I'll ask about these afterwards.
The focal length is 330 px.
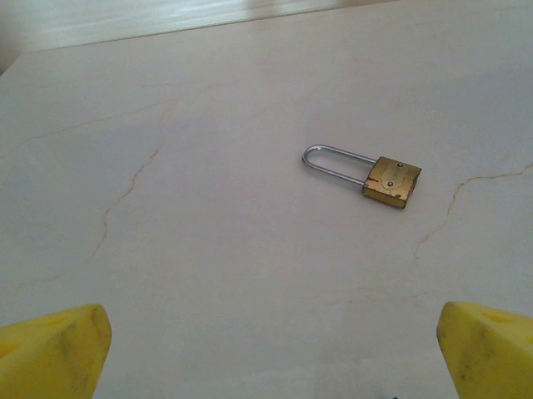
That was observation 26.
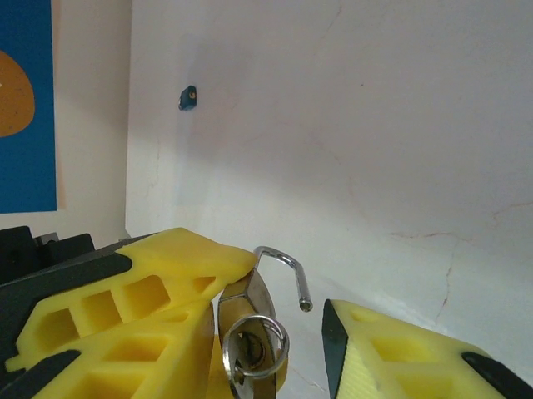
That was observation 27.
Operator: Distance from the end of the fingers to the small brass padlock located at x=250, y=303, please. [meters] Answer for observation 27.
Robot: 0.01 m
